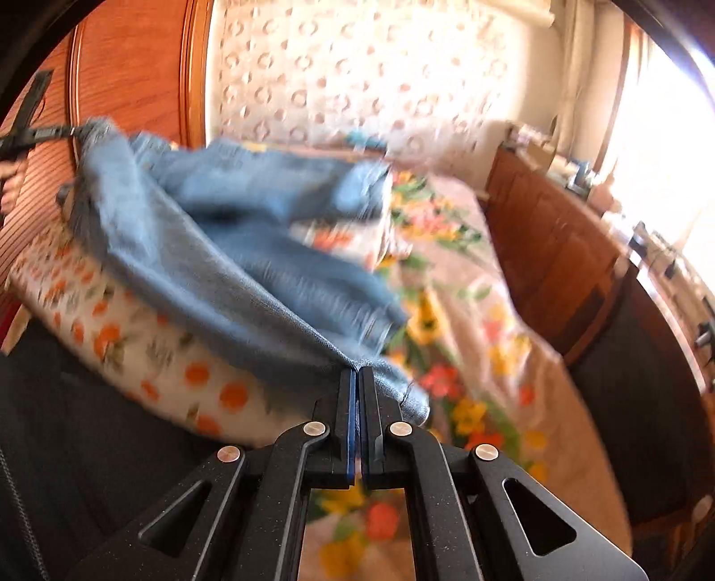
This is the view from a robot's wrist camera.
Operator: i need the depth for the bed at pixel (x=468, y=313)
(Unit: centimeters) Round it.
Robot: It's 64 centimeters away.
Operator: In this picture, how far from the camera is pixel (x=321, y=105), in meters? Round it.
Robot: 1.68 meters.
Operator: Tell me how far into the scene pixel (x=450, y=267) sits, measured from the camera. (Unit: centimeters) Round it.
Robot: Estimated at 78 centimeters.
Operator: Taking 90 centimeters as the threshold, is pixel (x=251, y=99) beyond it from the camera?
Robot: Yes.
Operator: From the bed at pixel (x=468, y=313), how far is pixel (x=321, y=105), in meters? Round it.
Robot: Estimated: 1.92 meters.
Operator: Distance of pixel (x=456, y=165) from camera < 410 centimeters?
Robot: Yes.
